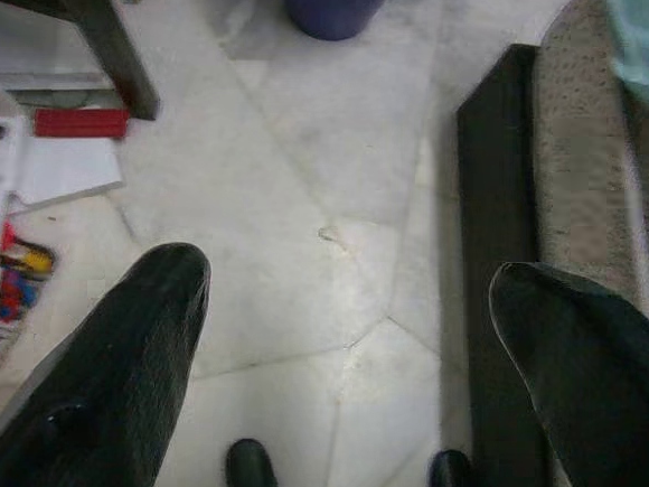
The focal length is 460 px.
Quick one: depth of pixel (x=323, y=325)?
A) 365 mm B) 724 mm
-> B
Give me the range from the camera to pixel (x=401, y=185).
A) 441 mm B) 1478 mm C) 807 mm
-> C
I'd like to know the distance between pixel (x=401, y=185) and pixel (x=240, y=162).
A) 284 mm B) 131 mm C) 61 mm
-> A
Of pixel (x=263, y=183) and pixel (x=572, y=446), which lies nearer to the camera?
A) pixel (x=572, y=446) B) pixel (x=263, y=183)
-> A
